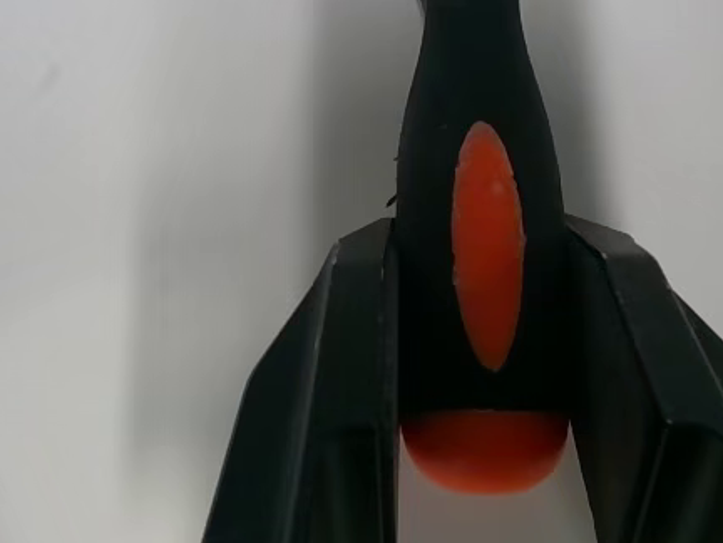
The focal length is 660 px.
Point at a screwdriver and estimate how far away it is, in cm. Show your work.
Location: (481, 205)
Opposite edges: (401, 148), (553, 146)
Apparent span = sqrt((553 - 401)^2 + (148 - 146)^2) = 152 px
Actual span: about 1.9 cm
Depth = focal length * actual span / apparent span = 660 * 1.9 / 152 = 8.2 cm
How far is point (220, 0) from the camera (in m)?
0.113
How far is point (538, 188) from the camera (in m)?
0.081
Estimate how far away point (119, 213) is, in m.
0.104
